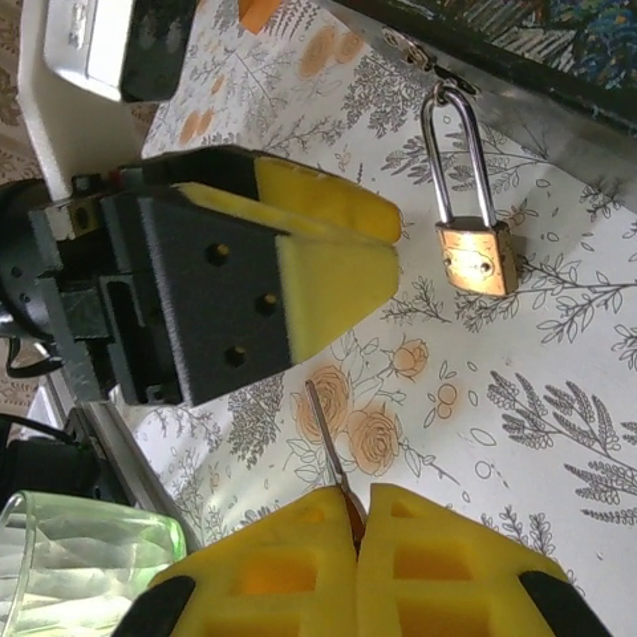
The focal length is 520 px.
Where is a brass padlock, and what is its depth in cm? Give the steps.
Position in the image: (479, 259)
Edge pixels: (442, 82), (486, 294)
Size in the image = √((486 - 442)² + (294 - 82)²) = 217 px
Real size ≈ 7.4 cm
Distance from the camera = focal length · real size / size in the image = 520 · 7.4 / 217 = 17.7 cm
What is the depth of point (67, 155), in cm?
15.3
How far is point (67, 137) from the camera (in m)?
0.152
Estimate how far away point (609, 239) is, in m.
0.171
